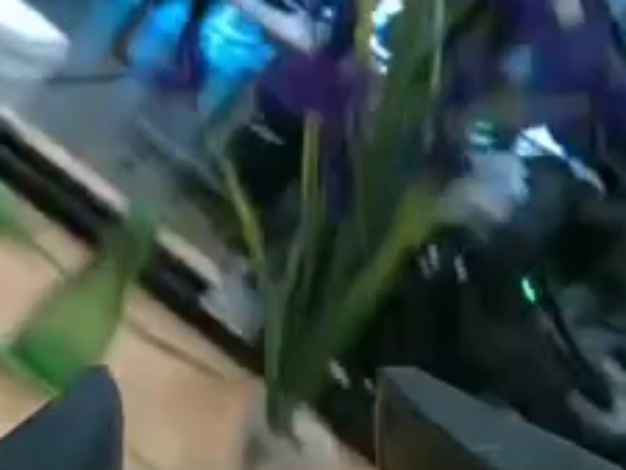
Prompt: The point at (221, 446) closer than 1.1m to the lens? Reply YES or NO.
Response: YES

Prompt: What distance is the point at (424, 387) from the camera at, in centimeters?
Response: 9.8cm

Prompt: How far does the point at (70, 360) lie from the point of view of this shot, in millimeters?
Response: 530mm

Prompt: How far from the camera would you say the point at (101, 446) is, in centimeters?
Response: 8.4cm

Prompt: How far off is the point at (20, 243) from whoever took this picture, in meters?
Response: 0.649m

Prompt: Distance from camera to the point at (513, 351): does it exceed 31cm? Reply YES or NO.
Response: YES

